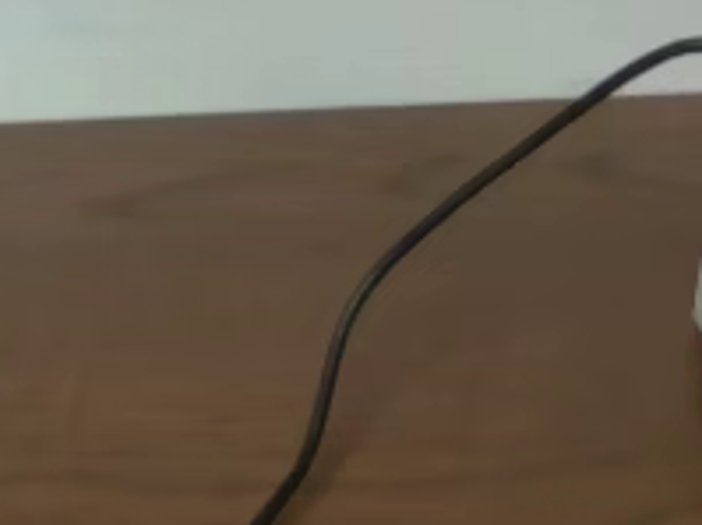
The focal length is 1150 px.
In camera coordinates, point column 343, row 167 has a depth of 0.56 m.
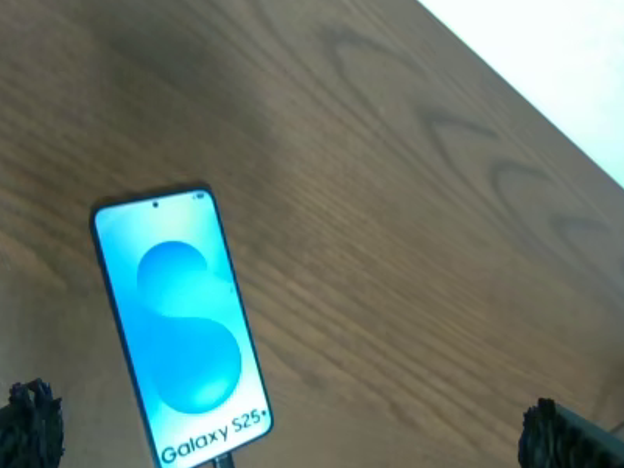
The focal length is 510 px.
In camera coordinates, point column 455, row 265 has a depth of 0.44 m.
